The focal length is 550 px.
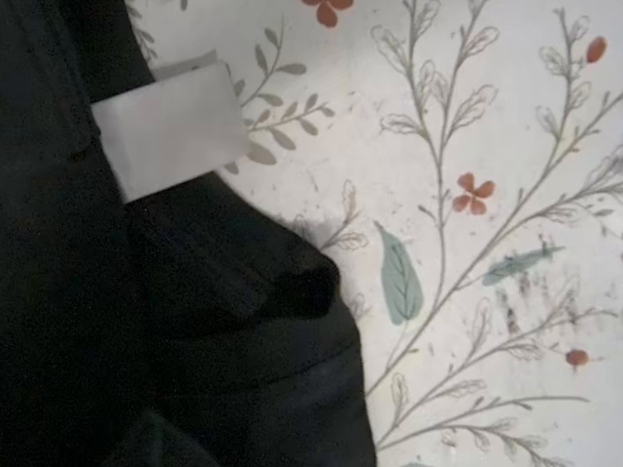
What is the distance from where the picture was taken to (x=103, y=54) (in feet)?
0.53

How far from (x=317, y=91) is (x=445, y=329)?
9.0cm

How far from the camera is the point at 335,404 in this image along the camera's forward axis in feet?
0.64

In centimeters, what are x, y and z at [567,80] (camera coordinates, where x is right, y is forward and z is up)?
(8.0, 20.6, 4.7)

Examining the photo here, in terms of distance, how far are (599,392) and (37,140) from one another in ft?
0.69

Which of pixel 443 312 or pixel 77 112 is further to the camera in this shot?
pixel 443 312

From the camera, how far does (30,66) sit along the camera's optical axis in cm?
13.2

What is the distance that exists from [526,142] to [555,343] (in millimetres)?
68

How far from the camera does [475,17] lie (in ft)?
0.64

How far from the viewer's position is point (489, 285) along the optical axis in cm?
21.0

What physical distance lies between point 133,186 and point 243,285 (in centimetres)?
4.7

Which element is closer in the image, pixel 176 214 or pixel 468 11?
pixel 176 214

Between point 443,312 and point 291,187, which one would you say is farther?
point 443,312

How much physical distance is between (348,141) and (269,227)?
37 millimetres

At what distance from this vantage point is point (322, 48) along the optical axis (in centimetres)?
18.4

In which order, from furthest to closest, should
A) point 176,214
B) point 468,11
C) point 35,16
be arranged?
point 468,11 > point 176,214 > point 35,16

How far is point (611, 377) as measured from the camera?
0.23 m

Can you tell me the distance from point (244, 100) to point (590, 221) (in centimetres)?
12.6

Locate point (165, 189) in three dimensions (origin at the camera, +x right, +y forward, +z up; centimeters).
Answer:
(-4.8, 17.3, 1.3)

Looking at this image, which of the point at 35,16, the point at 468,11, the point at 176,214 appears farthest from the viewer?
the point at 468,11

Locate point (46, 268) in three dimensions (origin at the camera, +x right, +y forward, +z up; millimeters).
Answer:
(-83, 160, -10)

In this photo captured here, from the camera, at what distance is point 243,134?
18.0 centimetres

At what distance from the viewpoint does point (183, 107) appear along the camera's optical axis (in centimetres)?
17.3
